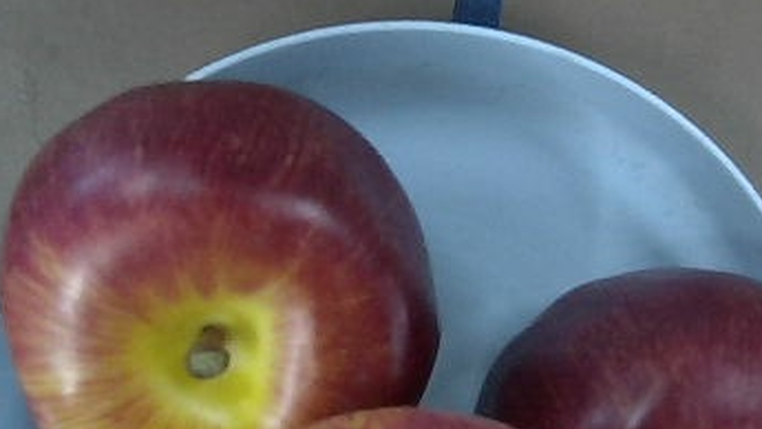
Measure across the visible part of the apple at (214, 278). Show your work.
Real span ≈ 6.9 cm
Opposite edges: (24, 396), (389, 172)
Apparent span = √((389 - 24)² + (396 - 172)²) = 428 px
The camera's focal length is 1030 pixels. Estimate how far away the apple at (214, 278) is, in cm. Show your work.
Depth = focal length × real span / apparent span = 1030 × 6.9 / 428 = 16.6 cm
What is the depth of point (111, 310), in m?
0.157
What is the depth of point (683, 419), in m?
0.166
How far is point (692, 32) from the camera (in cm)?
22.1
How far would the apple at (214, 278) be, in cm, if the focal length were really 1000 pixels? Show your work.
Depth = focal length × real span / apparent span = 1000 × 6.9 / 428 = 16.1 cm
